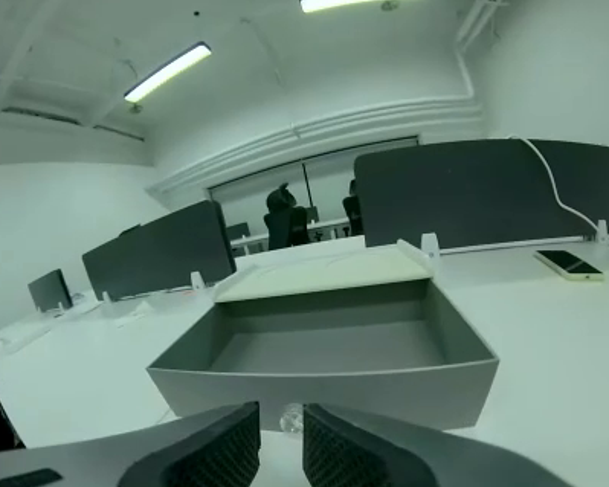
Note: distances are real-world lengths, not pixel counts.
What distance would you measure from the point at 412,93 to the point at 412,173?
3499 mm

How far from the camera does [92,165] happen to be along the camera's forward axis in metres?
2.644

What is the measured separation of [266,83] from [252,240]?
8.159 ft

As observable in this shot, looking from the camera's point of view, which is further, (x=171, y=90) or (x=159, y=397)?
(x=171, y=90)

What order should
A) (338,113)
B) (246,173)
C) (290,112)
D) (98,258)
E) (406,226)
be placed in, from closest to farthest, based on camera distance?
(406,226) < (98,258) < (338,113) < (290,112) < (246,173)

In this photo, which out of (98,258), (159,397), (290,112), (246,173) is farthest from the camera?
(246,173)

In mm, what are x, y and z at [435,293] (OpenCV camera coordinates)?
(124, 43, 202)

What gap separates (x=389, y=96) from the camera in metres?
3.125

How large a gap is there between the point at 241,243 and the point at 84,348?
3207mm

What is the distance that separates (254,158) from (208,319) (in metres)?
3.782

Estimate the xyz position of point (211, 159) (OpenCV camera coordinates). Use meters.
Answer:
(-1.361, -1.310, 3.303)

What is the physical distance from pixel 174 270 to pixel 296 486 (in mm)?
739

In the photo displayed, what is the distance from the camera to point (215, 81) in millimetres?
3239

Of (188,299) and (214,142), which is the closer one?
(188,299)

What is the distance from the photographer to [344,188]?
3.734 m

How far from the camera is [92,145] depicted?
2.687 m

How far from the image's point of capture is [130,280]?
2.473 ft

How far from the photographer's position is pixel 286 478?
9.8cm

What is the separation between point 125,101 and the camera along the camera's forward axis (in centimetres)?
283.2

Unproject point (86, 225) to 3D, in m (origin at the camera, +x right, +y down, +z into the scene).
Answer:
(-2.948, -0.402, 2.397)

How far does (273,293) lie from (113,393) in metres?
0.248

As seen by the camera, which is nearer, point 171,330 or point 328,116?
point 171,330

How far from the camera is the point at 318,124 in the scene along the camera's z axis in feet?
9.807
